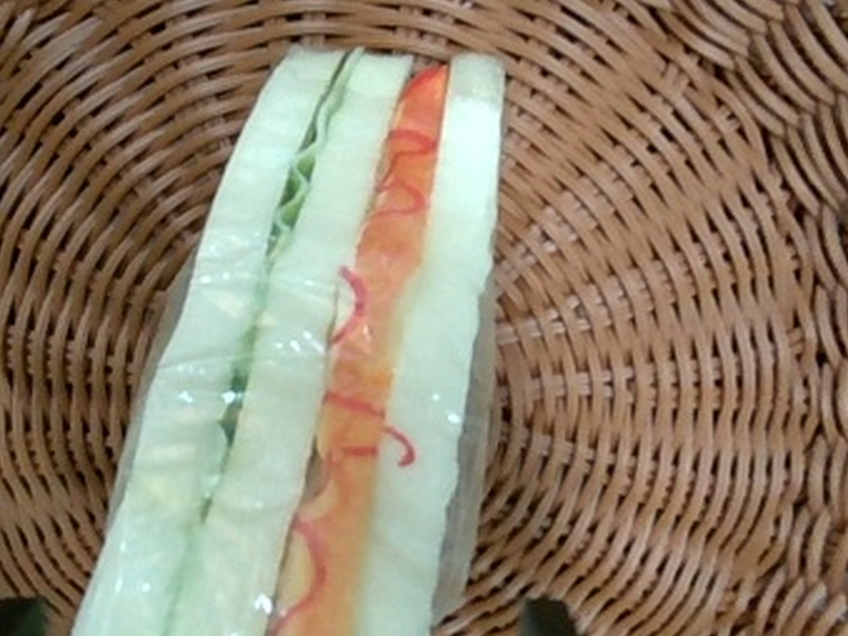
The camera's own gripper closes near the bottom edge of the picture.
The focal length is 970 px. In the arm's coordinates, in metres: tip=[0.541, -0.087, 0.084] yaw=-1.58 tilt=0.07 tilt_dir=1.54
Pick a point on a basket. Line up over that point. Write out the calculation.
Basket: pixel (814, 324)
Spot straight below the gripper: (290, 629)
Error right in the picture ≈ 0.112 m
Error up in the picture ≈ 0.040 m
Picture right, in the arm's axes = (cos(yaw), sin(yaw)) = (cos(-1.58), sin(-1.58)) = (-0.009, -1.000)
Picture up, in the arm's axes = (-sin(yaw), cos(yaw)) = (1.000, -0.009)
Move = error right × picture right + error up × picture up = 0.112 × (-0.009, -1.000) + 0.040 × (1.000, -0.009) = (0.039, -0.112) m
New position = tip + move = (0.541, -0.087) + (0.039, -0.112) = (0.580, -0.199) m
Length of the move = √(0.039² + (-0.112)²) = 0.119 m
Lined up before the move (within 0.02 m)? 0.119 ≥ 0.02, so no
